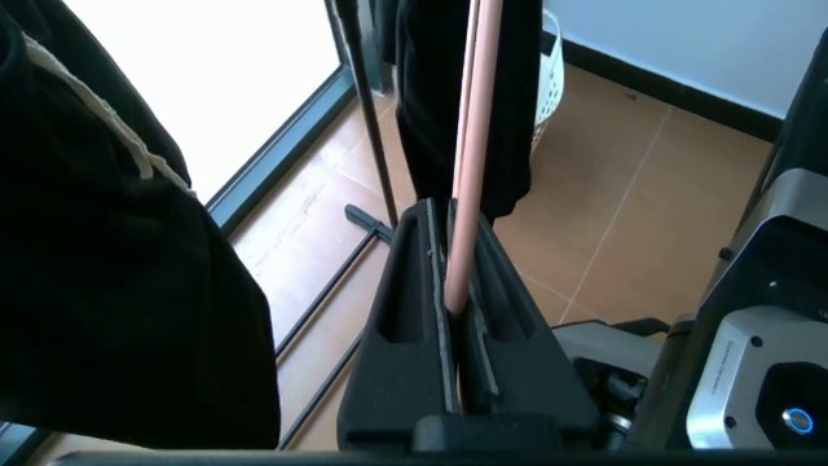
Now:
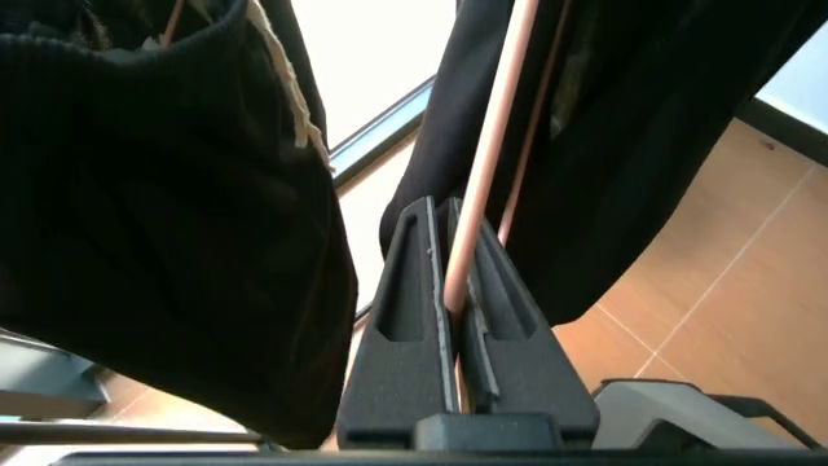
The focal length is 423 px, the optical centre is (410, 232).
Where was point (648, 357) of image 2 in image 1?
[567, 305]
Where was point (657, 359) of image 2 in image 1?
[574, 305]
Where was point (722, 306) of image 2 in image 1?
[619, 245]
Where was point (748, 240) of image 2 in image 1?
[630, 182]
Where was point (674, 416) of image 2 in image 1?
[587, 351]
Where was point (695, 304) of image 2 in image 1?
[597, 249]
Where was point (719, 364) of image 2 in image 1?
[625, 296]
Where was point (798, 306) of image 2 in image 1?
[678, 231]
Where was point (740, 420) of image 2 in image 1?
[640, 339]
